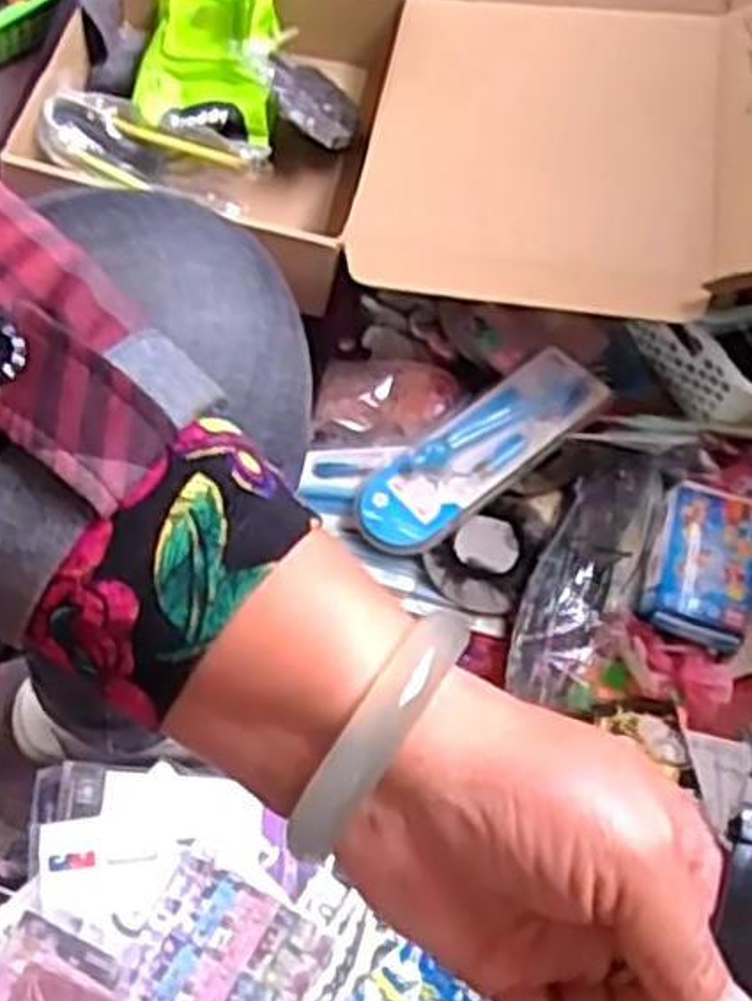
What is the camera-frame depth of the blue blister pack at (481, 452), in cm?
81.0
